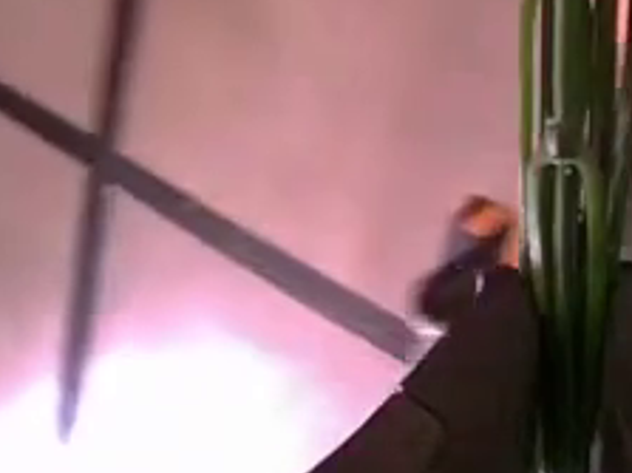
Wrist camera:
Input: Work out how far the surface at (x=392, y=363) is from the surface at (x=185, y=301). Reply in plain English.
Output: The distance from the surface at (x=392, y=363) to the surface at (x=185, y=301) is 0.45 meters.
Input: How far is the surface at (x=162, y=236) from where the picture was taken? Reply in plain English.
Output: The distance from the camera to the surface at (x=162, y=236) is 1.76 meters.
Input: What's the camera depth reading for the surface at (x=154, y=443)? Reply in plain English.
Output: The surface at (x=154, y=443) is at a depth of 1.95 meters.
Input: Given 3.6 meters, is the surface at (x=185, y=301) nearer the camera than that? Return a boolean.
Output: true
Input: Depth comparison between the surface at (x=398, y=426) and the surface at (x=392, y=363): which is farther? Reply in plain English.
Output: When the surface at (x=398, y=426) and the surface at (x=392, y=363) are compared by camera distance, the farther is the surface at (x=392, y=363).
